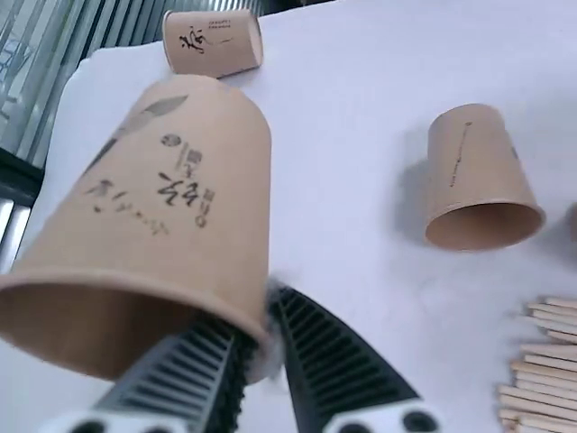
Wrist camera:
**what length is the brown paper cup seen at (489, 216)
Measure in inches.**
about 3.7 in

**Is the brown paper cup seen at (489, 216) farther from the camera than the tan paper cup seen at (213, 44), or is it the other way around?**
the tan paper cup

